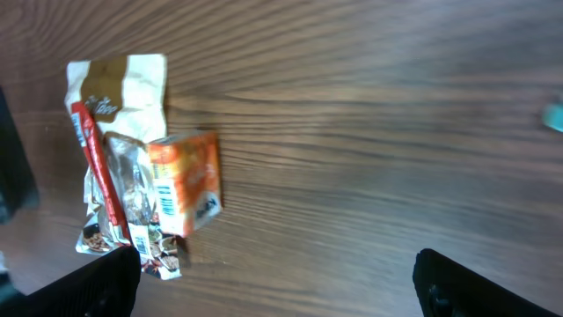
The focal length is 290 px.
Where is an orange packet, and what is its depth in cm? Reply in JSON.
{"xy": [182, 154], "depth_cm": 20.4}
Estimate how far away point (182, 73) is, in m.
0.238
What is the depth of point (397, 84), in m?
0.162
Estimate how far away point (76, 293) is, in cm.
6.6
